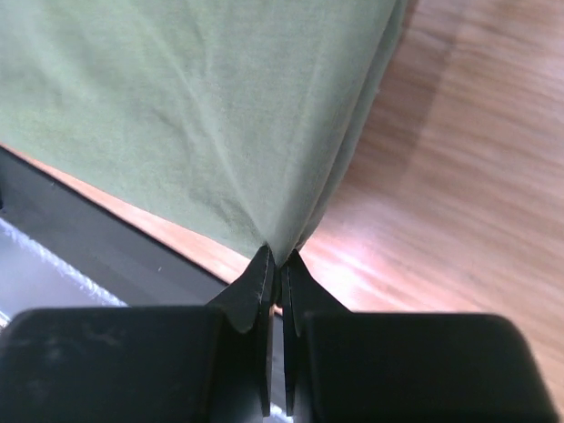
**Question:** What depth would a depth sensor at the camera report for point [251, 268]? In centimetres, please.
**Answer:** 11.2 cm

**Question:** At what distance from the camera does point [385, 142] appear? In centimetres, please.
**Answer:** 12.6 cm

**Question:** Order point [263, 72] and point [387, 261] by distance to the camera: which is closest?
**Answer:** Point [263, 72]

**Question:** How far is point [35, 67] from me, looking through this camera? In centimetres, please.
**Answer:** 17.0 cm

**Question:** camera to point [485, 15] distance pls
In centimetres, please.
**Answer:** 9.3 cm

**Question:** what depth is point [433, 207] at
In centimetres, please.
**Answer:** 13.1 cm

